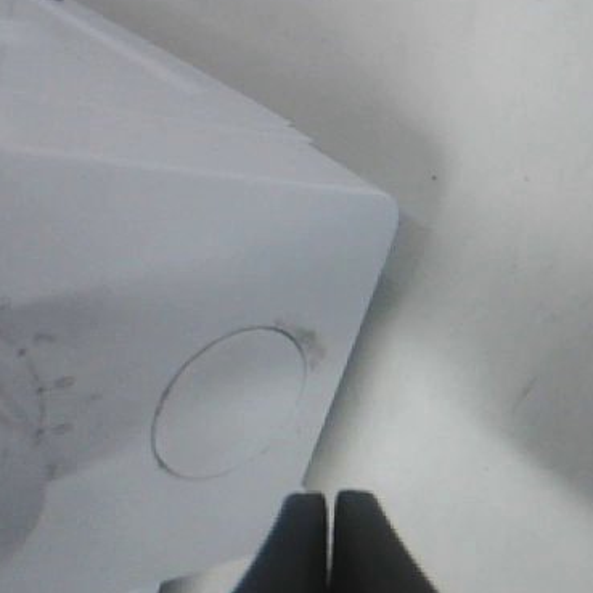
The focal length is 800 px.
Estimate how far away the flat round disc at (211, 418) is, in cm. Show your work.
Actual size: about 3.5 cm
Edge pixels: (160, 464), (296, 344)
Apparent size = sqrt((296 - 160)^2 + (464 - 344)^2) = 181 px
Depth = focal length * actual size / apparent size = 800 * 3.5 / 181 = 15.5 cm
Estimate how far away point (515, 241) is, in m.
0.160
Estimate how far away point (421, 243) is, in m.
0.178
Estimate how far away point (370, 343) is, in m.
0.191
